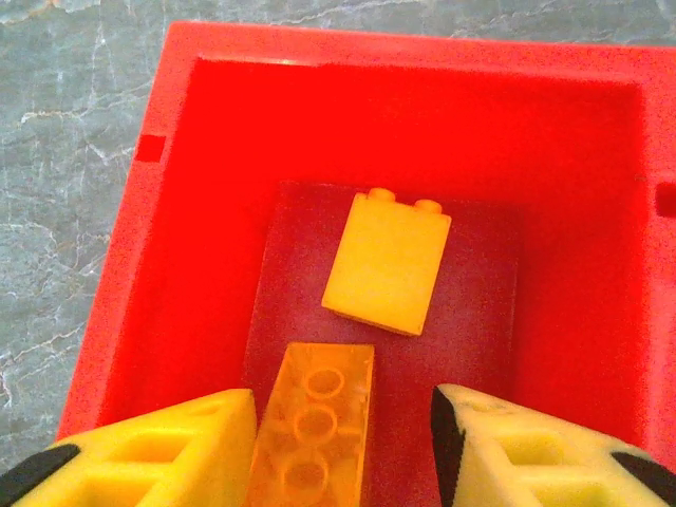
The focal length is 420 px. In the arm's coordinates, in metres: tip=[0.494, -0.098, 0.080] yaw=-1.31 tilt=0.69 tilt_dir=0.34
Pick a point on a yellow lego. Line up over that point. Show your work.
Yellow lego: pixel (388, 258)
Where the gripper would land: (343, 399)
Gap right in the image ≈ 0.014 m
Gap up in the image ≈ 0.041 m
Image right, in the arm's axes = (cos(yaw), sin(yaw)) = (cos(-1.31), sin(-1.31)) = (0.258, -0.966)
Image up, in the arm's axes = (-sin(yaw), cos(yaw)) = (0.966, 0.258)
Move = gap right × image right + gap up × image up = 0.014 × (0.258, -0.966) + 0.041 × (0.966, 0.258) = (0.043, -0.003) m
Goal = tip + move = (0.494, -0.098) + (0.043, -0.003) = (0.537, -0.101) m
Length of the move = √(0.043² + (-0.003)²) = 0.043 m
Lined up to begin with (within 0.02 m)? 0.043 ≥ 0.02, so no
